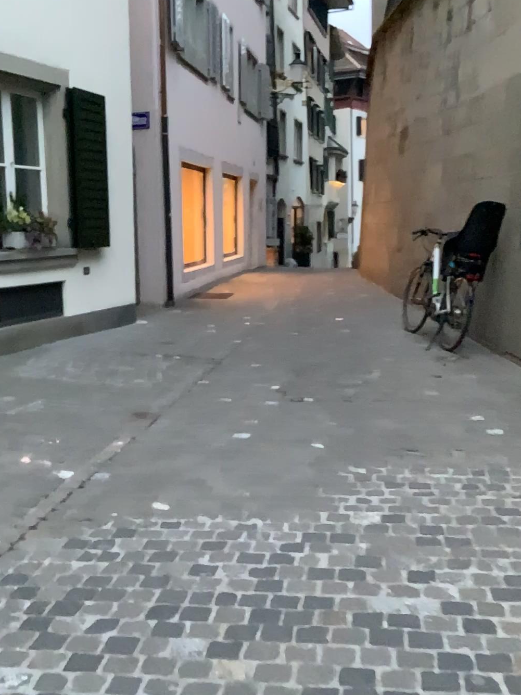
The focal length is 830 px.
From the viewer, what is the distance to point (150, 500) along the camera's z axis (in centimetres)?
379

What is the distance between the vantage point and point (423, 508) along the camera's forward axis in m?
3.61

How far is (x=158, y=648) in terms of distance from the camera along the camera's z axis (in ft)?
8.24

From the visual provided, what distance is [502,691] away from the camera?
7.34 ft

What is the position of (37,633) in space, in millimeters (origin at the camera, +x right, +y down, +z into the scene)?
(-706, 906, 2612)

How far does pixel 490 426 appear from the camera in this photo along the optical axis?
4849 millimetres

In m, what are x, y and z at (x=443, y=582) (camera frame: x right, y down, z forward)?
(0.63, 0.82, 2.89)

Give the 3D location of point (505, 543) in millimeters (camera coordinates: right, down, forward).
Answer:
(936, 751, 3196)

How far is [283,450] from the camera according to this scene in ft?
14.8

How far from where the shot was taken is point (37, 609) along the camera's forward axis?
2763mm

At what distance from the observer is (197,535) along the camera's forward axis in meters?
3.38

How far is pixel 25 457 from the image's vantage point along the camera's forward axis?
4.39 m

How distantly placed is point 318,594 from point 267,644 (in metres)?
0.37
